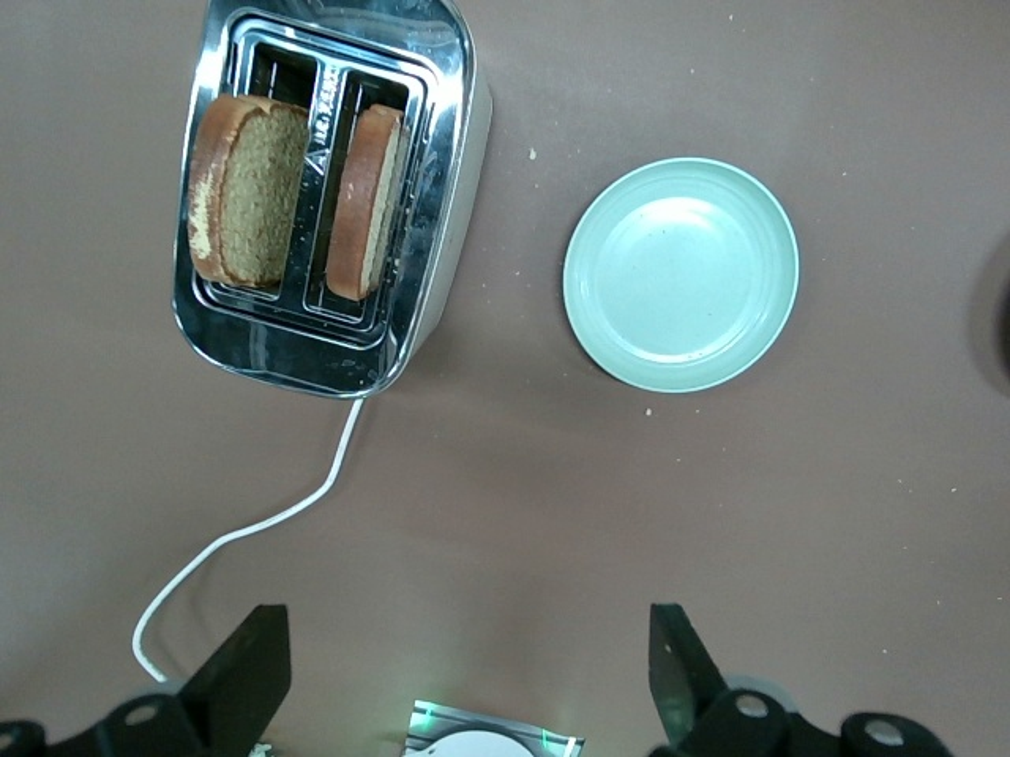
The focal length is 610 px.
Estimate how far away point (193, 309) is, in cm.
37.0
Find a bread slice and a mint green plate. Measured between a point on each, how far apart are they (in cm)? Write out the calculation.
Bread slice: pixel (250, 142), depth ~ 32.1 cm
Mint green plate: pixel (682, 264), depth ~ 53.0 cm
Difference across the image ~ 28.8 cm
Depth difference = 53.0 - 32.1 = 20.9 cm
Straight-line distance = sqrt(difference across the image**2 + depth difference**2) = sqrt(28.8**2 + 20.9**2) = 35.6 cm
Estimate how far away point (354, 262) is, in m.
0.324
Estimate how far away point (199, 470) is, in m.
0.604
